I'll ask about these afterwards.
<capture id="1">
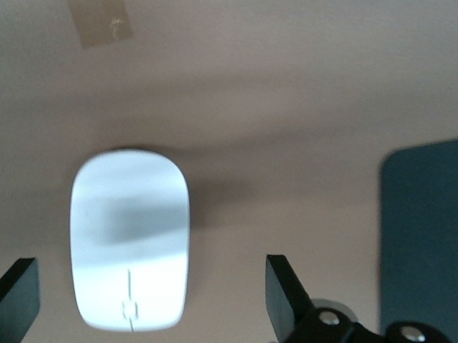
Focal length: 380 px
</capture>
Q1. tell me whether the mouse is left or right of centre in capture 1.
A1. left

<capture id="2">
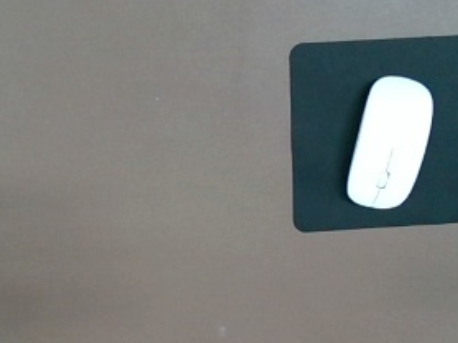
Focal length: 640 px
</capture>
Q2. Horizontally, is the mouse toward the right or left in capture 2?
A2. right

